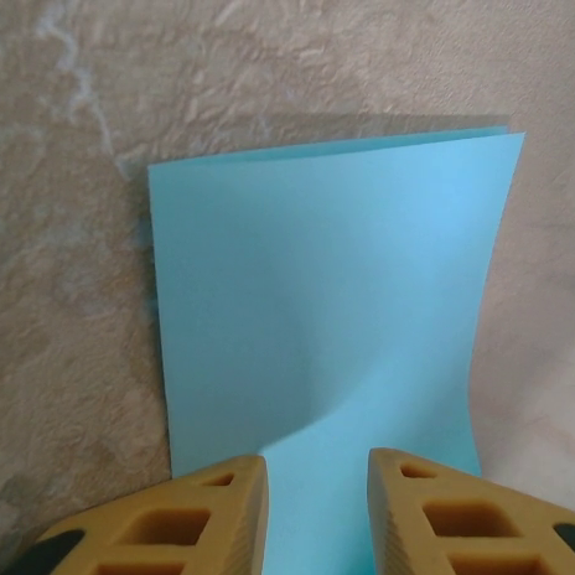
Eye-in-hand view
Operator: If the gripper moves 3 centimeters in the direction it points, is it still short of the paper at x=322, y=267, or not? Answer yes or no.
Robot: no
